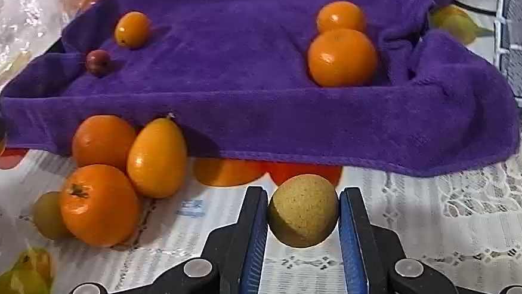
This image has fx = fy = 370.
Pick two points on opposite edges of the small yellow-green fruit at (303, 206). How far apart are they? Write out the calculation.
True span ≈ 2.4 cm
Edges: (303, 174), (303, 247)
Span in pixels = 247 - 174 = 73 px
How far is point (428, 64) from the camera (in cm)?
17.8
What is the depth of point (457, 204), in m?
0.152
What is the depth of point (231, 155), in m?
0.196
